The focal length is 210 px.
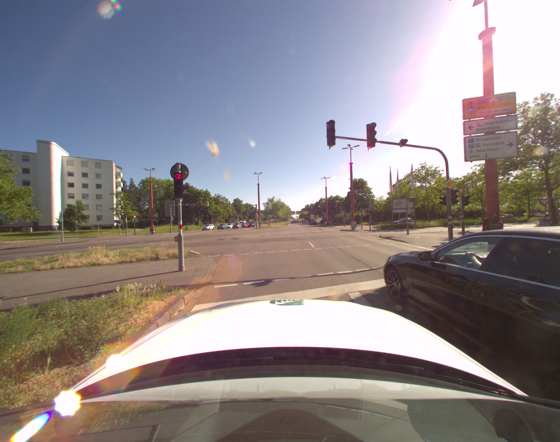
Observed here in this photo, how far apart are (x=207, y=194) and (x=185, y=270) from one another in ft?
210

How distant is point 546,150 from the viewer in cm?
2066

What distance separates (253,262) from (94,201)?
67.9m

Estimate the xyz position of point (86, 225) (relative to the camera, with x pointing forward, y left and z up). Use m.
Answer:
(50.33, 47.40, -1.36)

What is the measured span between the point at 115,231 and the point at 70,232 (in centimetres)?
840

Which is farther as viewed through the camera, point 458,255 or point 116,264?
point 116,264

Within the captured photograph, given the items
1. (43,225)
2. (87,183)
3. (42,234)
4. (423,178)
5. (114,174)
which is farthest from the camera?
(114,174)

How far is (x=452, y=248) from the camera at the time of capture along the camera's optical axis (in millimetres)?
2782

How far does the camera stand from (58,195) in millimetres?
49939

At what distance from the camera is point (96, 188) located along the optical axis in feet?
182

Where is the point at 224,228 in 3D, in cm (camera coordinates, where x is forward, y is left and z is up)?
(5048, 1433, -197)

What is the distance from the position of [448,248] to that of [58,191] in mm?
73564

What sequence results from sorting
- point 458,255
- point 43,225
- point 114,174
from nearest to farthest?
point 458,255
point 43,225
point 114,174

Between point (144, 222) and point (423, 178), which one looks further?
point (144, 222)

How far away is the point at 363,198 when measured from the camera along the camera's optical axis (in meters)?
62.1

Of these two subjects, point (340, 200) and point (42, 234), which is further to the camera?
point (340, 200)

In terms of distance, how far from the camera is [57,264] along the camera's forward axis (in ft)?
27.1

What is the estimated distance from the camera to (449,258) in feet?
9.66

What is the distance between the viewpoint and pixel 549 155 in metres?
20.3

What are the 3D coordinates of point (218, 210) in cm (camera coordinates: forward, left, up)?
(7759, 2407, 320)

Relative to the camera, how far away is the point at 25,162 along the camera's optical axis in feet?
161

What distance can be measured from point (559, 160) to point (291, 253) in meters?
31.1

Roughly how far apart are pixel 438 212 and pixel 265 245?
7815 cm
